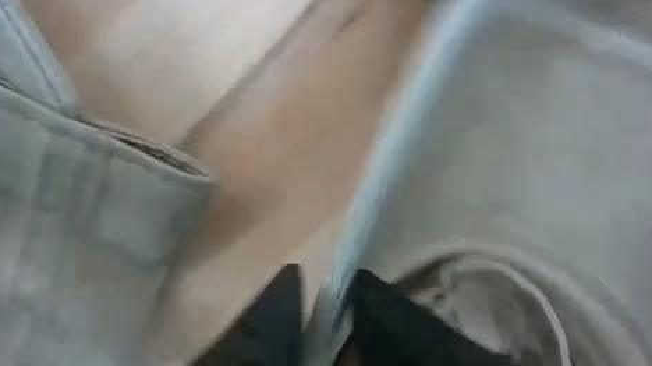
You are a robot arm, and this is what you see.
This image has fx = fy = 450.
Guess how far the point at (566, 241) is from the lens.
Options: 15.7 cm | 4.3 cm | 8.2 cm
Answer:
15.7 cm
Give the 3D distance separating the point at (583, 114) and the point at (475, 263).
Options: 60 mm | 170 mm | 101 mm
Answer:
60 mm
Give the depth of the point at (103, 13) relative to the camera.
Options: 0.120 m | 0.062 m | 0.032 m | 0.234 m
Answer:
0.120 m
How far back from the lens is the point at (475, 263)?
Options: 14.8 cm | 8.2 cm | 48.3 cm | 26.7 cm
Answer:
14.8 cm
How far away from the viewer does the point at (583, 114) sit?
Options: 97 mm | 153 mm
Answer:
153 mm
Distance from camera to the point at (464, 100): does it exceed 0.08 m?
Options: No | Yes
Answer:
Yes
